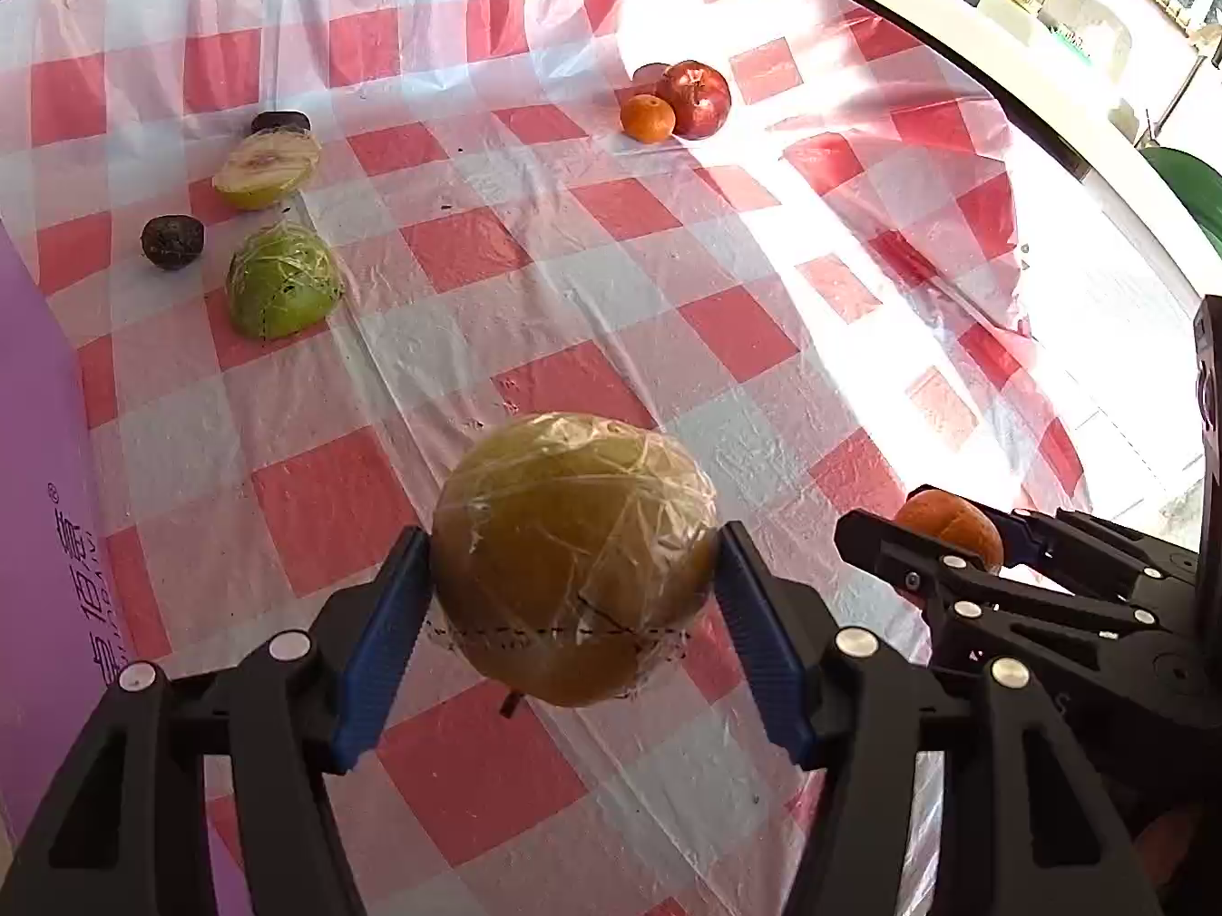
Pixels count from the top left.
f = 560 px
Which one is closer up, the yellow-orange fruit at pixel [938, 514] or the dark wrinkled fruit at pixel [171, 240]?
Answer: Looking at the yellow-orange fruit at pixel [938, 514] and the dark wrinkled fruit at pixel [171, 240], what sits nearer the lens is the yellow-orange fruit.
For a two-finger grasp, how wide is the plastic-wrapped yellow-brown fruit at pixel [575, 547]?
Answer: The real-world width of the plastic-wrapped yellow-brown fruit at pixel [575, 547] is close to 5.4 cm.
closer one? the green fruit at pixel [283, 281] / the plastic-wrapped yellow-brown fruit at pixel [575, 547]
Answer: Of the green fruit at pixel [283, 281] and the plastic-wrapped yellow-brown fruit at pixel [575, 547], the shallower in depth is the plastic-wrapped yellow-brown fruit.
